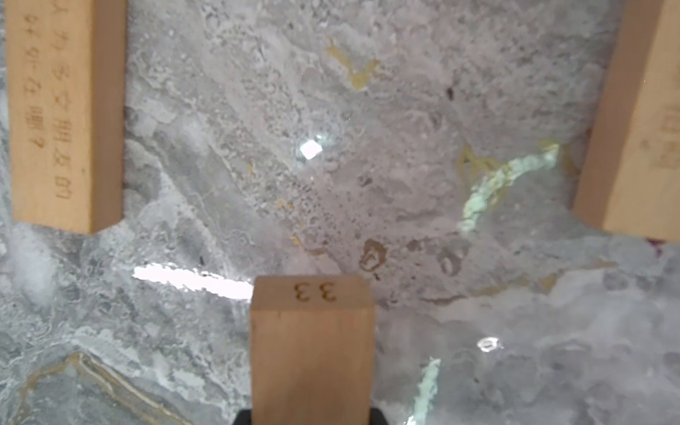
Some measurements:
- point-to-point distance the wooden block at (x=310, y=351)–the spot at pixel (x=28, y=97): 9.3 cm.
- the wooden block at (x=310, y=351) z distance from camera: 7.7 cm.
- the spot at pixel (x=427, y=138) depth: 10.4 cm.
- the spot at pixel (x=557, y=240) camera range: 10.7 cm.
